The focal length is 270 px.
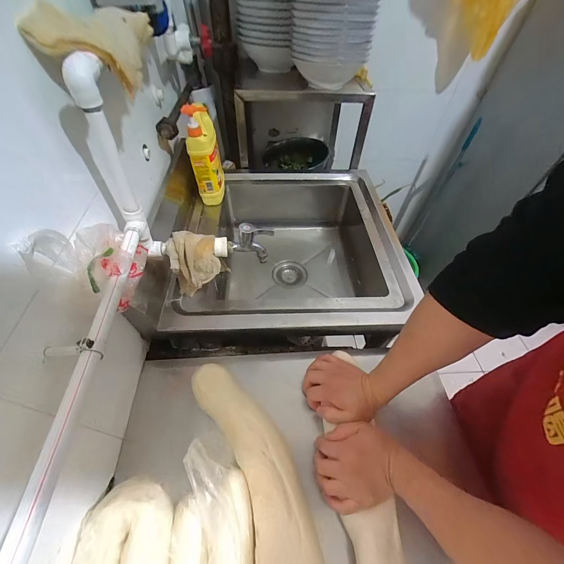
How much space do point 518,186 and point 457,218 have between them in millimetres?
294

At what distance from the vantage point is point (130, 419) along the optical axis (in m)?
0.49

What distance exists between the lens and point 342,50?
63.4 cm

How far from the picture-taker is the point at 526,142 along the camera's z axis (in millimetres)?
1290

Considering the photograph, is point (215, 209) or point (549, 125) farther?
point (549, 125)

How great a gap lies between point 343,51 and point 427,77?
2.539ft

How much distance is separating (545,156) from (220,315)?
69.04 inches

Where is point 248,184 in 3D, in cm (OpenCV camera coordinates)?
(-10.7, -31.2, 85.2)

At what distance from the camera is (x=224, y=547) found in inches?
13.30

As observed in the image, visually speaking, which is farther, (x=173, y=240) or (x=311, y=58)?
(x=311, y=58)

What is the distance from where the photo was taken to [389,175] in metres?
1.45

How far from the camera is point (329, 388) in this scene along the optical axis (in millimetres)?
459

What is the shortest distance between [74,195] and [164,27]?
30.3 cm

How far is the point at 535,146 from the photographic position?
129.4 centimetres

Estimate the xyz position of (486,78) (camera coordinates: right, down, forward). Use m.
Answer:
(0.862, -0.857, 1.117)

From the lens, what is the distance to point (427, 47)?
106.3cm

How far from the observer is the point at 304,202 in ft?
3.08

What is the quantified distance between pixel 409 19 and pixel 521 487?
4.461ft

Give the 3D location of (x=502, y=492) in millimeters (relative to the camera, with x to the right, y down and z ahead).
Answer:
(353, 338, 426)

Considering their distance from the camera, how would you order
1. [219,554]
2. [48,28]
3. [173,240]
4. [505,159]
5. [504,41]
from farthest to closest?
[505,159]
[504,41]
[173,240]
[219,554]
[48,28]

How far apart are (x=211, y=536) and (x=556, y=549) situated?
0.36 metres

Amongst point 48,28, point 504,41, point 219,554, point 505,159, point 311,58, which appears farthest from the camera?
point 505,159
